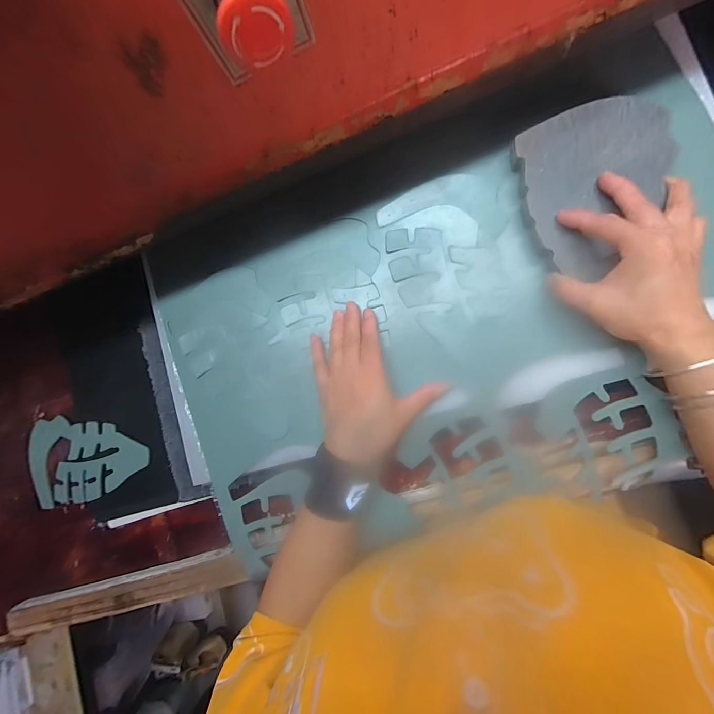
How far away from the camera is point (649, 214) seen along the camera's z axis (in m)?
0.256

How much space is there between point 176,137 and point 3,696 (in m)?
1.100

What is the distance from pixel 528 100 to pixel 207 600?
141.2 cm

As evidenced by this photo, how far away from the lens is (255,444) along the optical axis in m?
0.361

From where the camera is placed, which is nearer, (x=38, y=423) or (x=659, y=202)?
(x=659, y=202)

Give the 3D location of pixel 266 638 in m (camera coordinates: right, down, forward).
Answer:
(-0.077, 0.239, 0.286)

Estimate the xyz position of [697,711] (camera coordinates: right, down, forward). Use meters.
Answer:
(0.135, 0.140, 0.133)

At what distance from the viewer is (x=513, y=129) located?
325mm

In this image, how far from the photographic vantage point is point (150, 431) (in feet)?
1.392

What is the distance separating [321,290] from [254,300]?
0.075 metres

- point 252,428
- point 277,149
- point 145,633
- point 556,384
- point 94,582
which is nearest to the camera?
point 277,149

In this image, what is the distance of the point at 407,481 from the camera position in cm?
37.4

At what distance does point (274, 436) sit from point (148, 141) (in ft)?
0.904

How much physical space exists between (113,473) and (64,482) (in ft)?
0.262

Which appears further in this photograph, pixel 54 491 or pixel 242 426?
pixel 54 491

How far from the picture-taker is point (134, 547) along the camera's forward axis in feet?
1.410

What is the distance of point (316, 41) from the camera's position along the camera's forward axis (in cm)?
21.3

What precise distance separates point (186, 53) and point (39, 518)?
563mm

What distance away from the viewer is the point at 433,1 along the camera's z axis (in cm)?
21.4

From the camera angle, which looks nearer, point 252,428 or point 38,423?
point 252,428

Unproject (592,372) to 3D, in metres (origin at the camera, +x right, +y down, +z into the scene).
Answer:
(0.211, 0.014, 0.302)

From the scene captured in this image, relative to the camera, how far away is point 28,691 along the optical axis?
68.7cm

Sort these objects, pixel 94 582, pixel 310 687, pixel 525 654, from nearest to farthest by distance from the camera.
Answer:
1. pixel 525 654
2. pixel 310 687
3. pixel 94 582
